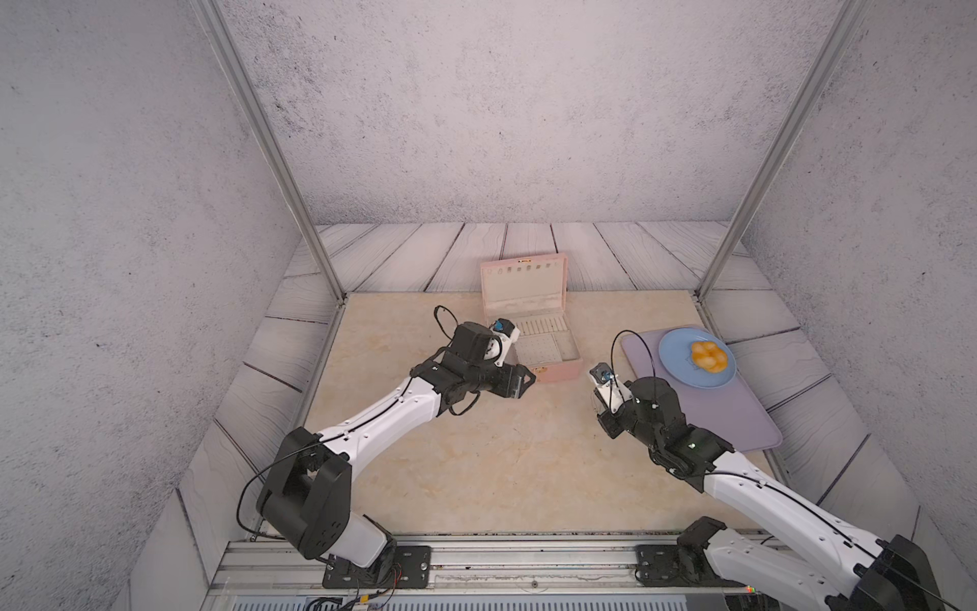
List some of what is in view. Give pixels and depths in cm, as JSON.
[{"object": "yellow pastry", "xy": [708, 356], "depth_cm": 103.2}]
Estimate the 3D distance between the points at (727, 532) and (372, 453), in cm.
58.9
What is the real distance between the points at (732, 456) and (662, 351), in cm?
53.0
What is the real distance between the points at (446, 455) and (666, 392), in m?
0.531
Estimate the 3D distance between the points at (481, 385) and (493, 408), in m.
0.285
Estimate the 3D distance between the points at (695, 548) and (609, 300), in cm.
73.5
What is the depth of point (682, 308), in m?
1.208
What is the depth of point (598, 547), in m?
0.776
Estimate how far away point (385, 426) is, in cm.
51.0
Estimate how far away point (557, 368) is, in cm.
98.6
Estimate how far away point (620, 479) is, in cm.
86.1
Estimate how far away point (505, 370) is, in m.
0.737
